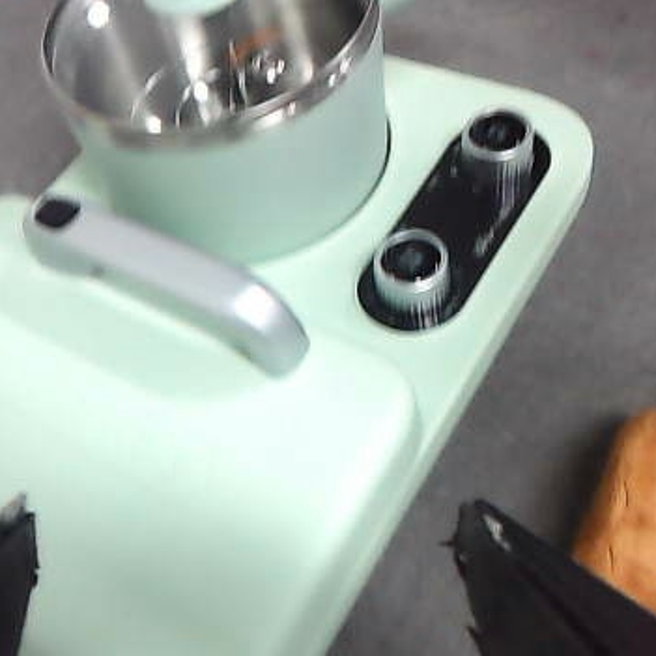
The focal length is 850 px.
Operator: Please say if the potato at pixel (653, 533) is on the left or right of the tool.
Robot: right
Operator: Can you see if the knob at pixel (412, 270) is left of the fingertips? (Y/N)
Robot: N.
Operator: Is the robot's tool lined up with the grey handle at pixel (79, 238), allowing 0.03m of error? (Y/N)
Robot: N.
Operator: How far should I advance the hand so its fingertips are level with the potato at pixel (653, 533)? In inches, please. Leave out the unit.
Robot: 6.9
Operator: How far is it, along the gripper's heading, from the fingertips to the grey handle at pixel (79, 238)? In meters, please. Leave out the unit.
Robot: 0.247
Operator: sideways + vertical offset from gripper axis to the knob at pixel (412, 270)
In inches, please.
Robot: right: 2.8, down: 1.5
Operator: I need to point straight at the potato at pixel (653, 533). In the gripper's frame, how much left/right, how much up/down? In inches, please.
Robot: right: 6.1, down: 4.6
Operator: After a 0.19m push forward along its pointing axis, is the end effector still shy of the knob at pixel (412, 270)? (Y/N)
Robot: Y.
